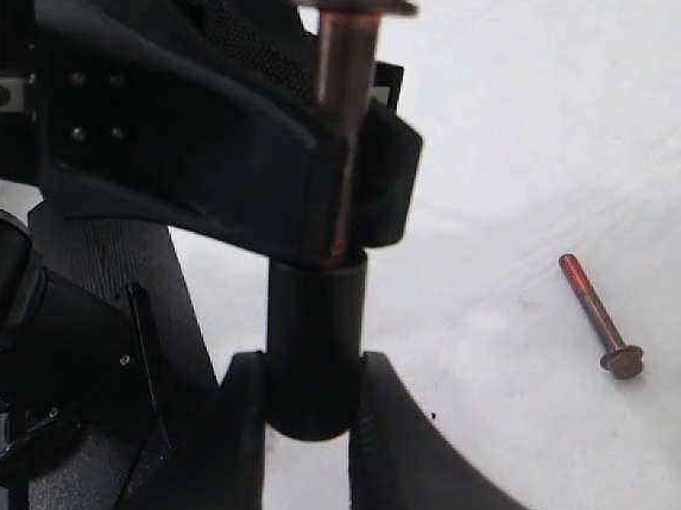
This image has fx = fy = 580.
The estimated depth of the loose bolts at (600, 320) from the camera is 0.305 meters.
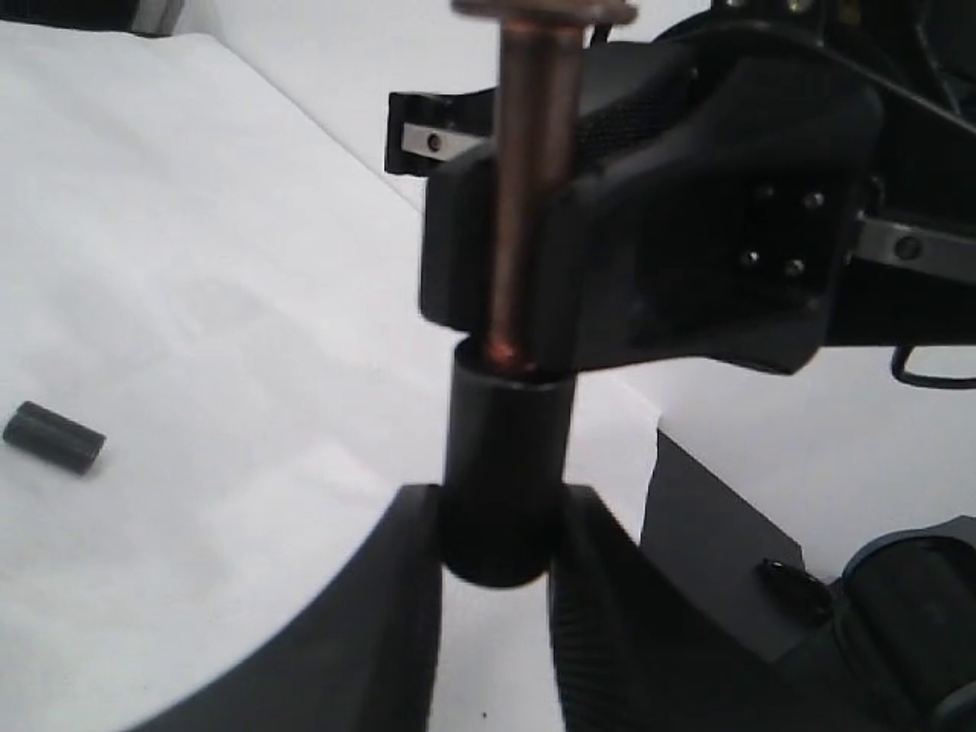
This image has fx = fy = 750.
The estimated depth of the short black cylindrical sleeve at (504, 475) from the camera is 0.100 meters.
